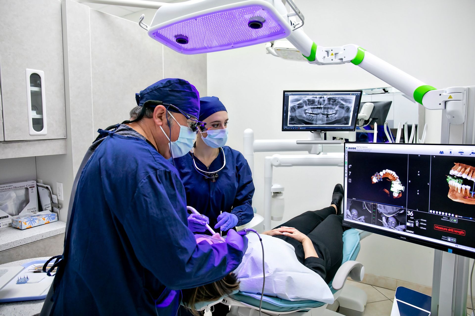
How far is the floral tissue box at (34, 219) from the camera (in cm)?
195.9
